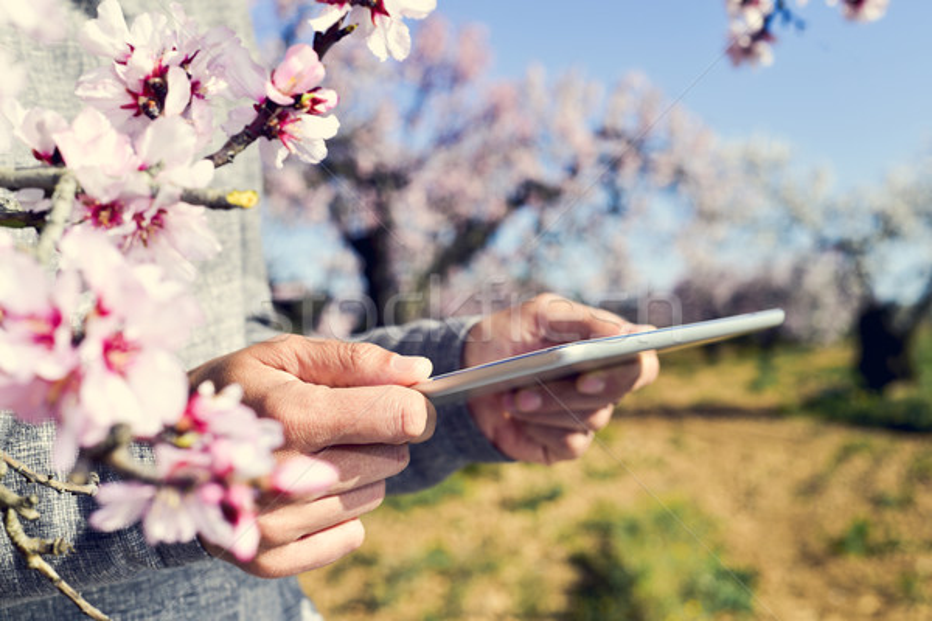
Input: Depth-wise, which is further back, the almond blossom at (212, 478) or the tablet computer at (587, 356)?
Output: The tablet computer
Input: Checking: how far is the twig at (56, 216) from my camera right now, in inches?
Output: 9.8in
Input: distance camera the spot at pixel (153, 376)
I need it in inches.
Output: 9.1in
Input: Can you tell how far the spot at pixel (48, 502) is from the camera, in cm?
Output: 39.8cm
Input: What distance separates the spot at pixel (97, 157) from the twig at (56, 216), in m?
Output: 0.032m
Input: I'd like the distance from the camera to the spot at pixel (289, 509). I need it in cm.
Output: 36.9cm
